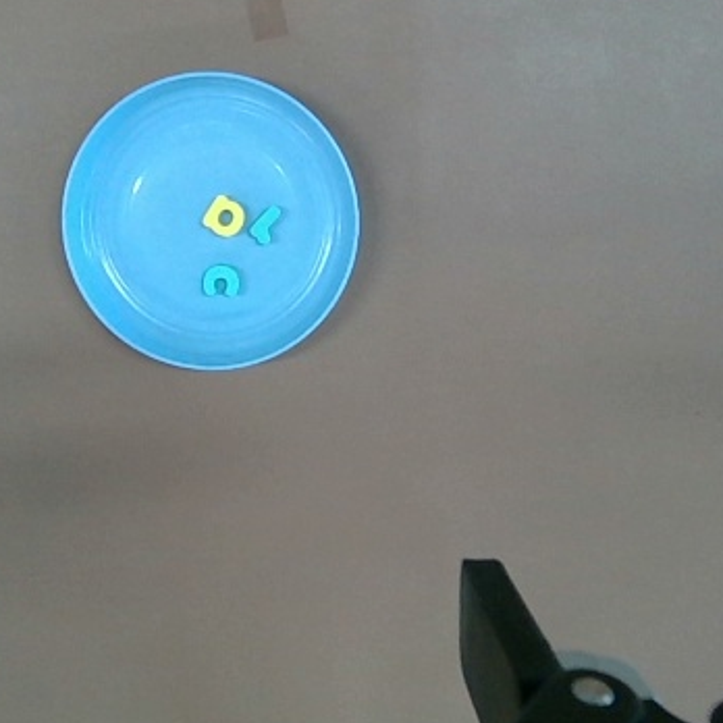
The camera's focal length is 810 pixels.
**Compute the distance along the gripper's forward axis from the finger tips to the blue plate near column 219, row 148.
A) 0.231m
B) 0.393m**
B) 0.393m

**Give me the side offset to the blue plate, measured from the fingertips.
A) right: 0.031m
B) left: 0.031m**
B) left: 0.031m

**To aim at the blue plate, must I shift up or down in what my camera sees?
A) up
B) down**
A) up

